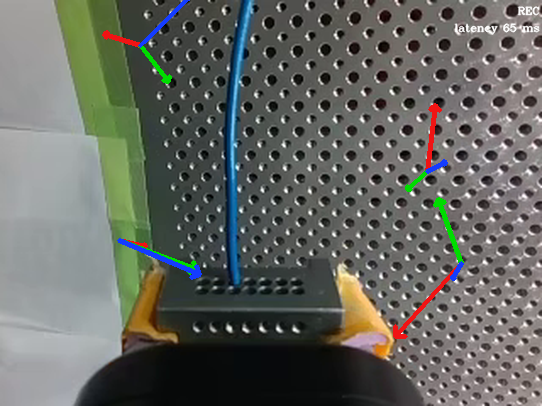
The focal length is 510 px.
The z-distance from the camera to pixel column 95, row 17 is 38.8cm.
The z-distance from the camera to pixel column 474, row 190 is 40.2cm.
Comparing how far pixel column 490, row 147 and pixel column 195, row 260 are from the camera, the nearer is pixel column 490, row 147.
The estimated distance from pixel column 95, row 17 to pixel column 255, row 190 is 18.3cm.
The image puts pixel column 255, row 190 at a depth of 43.1cm.
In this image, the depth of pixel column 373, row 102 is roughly 38.4cm.
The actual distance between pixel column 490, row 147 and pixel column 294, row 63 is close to 15.7cm.
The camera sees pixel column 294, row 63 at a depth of 38.1cm.
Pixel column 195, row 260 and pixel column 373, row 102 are 21.3cm apart.
